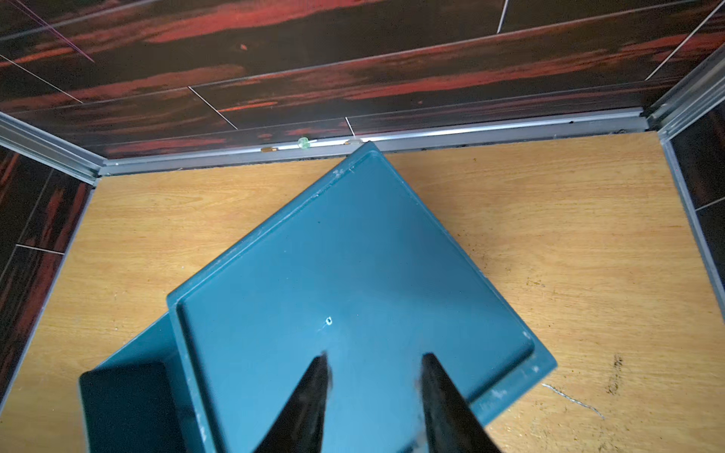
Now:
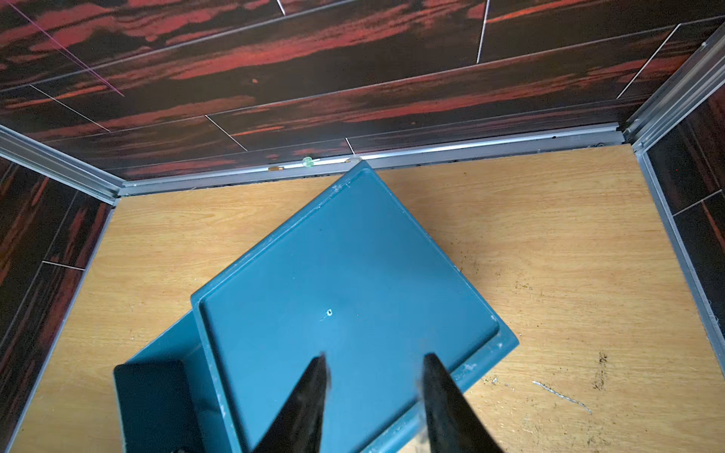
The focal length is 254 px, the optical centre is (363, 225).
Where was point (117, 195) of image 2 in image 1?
[97, 174]
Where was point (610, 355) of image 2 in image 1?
[626, 359]
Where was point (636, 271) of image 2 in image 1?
[656, 270]
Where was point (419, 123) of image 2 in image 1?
[427, 102]
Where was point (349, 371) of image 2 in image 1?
[352, 391]
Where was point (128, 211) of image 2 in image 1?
[109, 192]
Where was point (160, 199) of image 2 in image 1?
[144, 180]
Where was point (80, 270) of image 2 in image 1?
[60, 254]
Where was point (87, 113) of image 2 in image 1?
[55, 81]
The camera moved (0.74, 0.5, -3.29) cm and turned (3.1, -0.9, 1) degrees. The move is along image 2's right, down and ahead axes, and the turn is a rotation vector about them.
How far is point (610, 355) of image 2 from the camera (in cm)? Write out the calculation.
Same point in image 1: (626, 359)
Lens distortion: small, but non-square pixels can throw off triangulation
Depth ~ 32.2 cm
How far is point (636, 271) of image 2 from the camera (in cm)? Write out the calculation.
Same point in image 1: (656, 270)
Lens distortion: small
Without the rotation = (656, 270) rotated by (-3.1, 0.9, -1) degrees = (670, 280)
Parallax in x = 670 - 636 = 34 px
Pixels from centre = 670 - 363 = 307 px
Depth = (focal length * move right - pixels from centre * move ahead) / parallax = (254 * 0.74 - 307 * (-3.29)) / 34 = (187.96 - (-1010.03)) / 34 = 1197.99 / 34 = 35.2 cm
